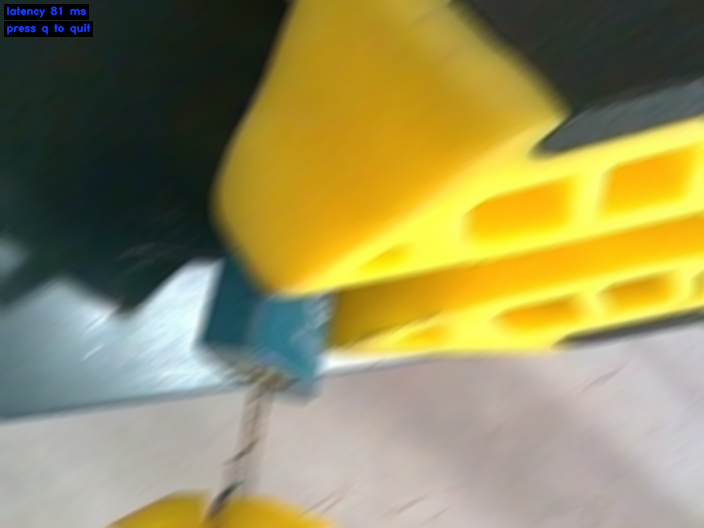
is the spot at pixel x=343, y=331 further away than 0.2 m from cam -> No
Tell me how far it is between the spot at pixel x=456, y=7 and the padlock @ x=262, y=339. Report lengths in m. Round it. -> 0.04 m
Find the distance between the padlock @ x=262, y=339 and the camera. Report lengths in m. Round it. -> 0.09 m
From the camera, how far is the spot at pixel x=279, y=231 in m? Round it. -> 0.09 m
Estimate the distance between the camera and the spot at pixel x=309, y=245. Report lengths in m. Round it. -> 0.09 m
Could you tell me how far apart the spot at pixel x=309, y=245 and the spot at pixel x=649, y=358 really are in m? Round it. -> 0.35 m
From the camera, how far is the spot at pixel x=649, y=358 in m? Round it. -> 0.40 m
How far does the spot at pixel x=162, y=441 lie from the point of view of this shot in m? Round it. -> 0.20 m
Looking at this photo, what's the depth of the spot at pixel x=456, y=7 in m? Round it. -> 0.07 m
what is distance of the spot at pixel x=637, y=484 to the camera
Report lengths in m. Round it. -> 0.33 m
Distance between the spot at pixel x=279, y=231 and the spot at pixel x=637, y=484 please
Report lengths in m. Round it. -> 0.28 m
